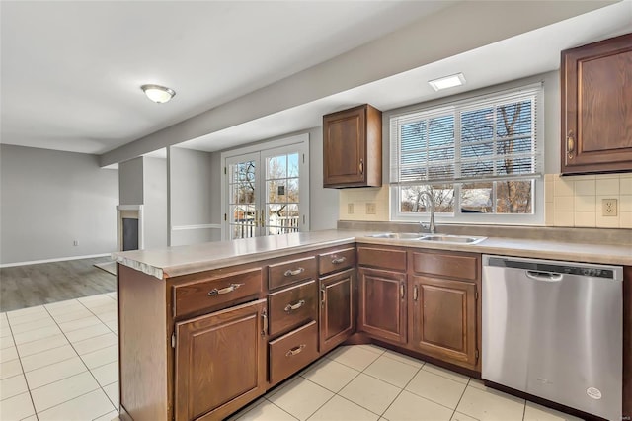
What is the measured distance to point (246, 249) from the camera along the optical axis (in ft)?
5.85

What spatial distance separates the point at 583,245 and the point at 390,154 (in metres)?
1.63

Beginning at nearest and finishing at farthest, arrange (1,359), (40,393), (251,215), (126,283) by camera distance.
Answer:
1. (126,283)
2. (40,393)
3. (1,359)
4. (251,215)

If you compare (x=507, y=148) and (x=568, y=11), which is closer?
(x=568, y=11)

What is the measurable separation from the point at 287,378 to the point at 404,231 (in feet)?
5.28

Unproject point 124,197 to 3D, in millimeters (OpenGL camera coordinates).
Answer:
(-3849, 269, -6043)

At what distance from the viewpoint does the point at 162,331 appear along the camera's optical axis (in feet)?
4.36

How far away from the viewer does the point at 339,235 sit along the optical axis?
2572 millimetres

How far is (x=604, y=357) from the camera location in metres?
1.51

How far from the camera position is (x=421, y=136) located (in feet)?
9.26

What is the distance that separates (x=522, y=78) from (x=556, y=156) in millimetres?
635

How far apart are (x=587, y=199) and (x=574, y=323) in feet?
3.08

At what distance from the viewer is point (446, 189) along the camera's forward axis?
2.72 meters

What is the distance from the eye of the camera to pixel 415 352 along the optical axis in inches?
89.9

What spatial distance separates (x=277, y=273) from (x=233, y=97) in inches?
92.4

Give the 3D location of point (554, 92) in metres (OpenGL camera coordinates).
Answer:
(1.71, 0.85, -2.15)

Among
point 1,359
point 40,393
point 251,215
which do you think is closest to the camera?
point 40,393

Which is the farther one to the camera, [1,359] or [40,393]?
[1,359]

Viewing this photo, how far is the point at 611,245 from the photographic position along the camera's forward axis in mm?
1866

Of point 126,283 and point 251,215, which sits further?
point 251,215

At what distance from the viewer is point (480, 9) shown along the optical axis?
1763 millimetres

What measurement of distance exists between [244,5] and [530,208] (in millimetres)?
2460

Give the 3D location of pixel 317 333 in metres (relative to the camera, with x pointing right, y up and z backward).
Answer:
(0.01, -0.87, -2.12)
